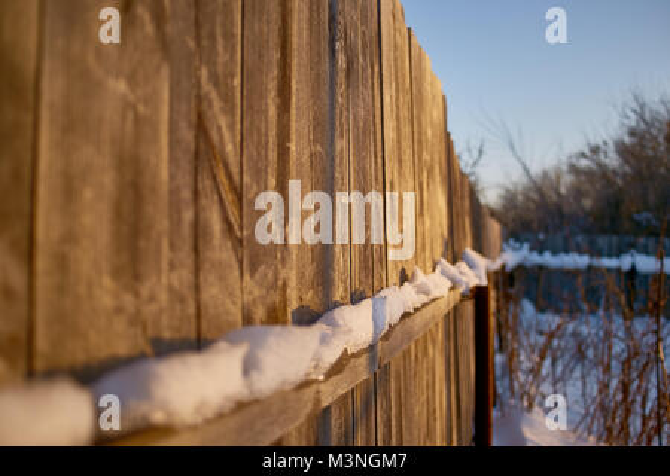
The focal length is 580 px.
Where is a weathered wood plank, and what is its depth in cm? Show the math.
Location: (305, 394)
Edges: (112, 442), (457, 302)
Apparent span = √((457 - 112)² + (442 - 302)²) = 372 px
True span ≈ 105.0 cm
Distance from the camera = focal length × true span / apparent span = 580 × 105.0 / 372 = 163.7 cm
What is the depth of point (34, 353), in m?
1.26
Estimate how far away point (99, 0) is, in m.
1.33
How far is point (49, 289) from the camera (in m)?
1.27
